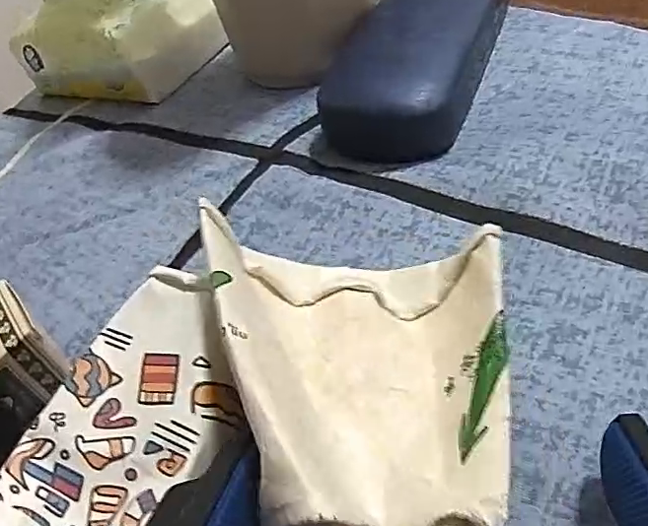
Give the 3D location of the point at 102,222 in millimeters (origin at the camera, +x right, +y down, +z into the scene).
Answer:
(-88, -16, 228)

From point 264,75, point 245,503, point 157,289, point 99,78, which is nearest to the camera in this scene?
point 245,503

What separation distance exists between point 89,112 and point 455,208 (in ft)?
0.726

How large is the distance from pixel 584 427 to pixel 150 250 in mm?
150

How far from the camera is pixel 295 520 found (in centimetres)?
9.0

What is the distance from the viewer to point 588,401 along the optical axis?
0.125m

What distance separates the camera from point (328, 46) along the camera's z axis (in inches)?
9.81

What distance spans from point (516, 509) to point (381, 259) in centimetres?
8.2

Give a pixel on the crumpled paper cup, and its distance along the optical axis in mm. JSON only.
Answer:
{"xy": [380, 401], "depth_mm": 105}

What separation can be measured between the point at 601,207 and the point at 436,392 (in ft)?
0.300

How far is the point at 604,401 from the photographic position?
12.4 centimetres

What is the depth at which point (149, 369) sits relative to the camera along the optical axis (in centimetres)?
13.2

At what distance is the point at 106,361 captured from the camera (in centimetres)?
13.5

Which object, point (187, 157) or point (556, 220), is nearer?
point (556, 220)

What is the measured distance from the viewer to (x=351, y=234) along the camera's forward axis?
18.3 centimetres

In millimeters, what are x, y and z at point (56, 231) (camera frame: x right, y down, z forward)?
(-111, -13, 234)

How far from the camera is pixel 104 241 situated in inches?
8.60
